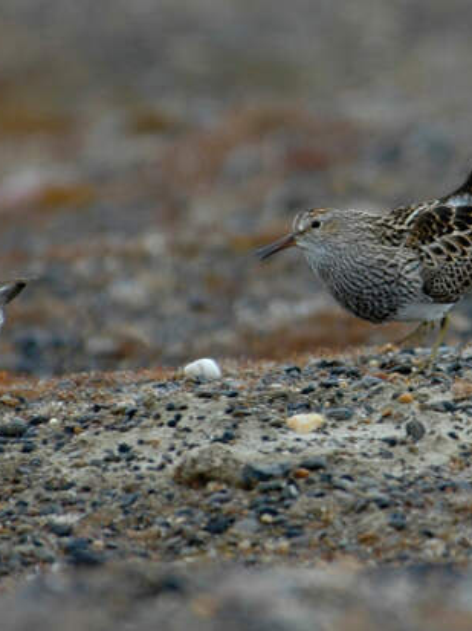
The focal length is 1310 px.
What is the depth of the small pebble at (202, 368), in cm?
1376.6
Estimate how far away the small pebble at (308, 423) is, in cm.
1191.4
